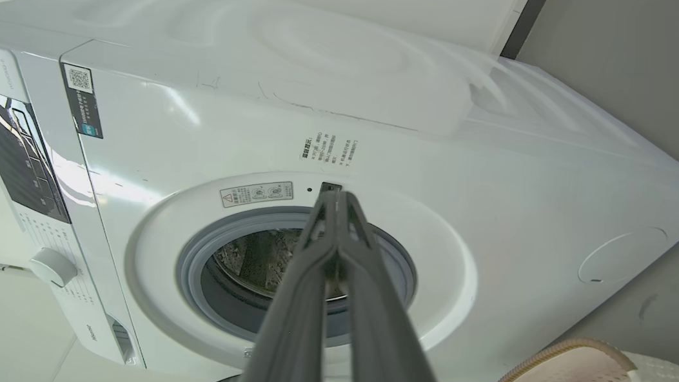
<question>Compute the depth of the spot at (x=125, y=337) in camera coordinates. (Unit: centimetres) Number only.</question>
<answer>53.3</answer>
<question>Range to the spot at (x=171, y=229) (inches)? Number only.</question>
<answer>15.0</answer>
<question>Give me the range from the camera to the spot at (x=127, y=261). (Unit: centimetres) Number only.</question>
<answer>40.3</answer>
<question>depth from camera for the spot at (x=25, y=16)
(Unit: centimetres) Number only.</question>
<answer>27.3</answer>
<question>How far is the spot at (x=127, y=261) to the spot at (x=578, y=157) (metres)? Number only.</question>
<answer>0.544</answer>
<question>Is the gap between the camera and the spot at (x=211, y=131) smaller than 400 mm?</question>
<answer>yes</answer>
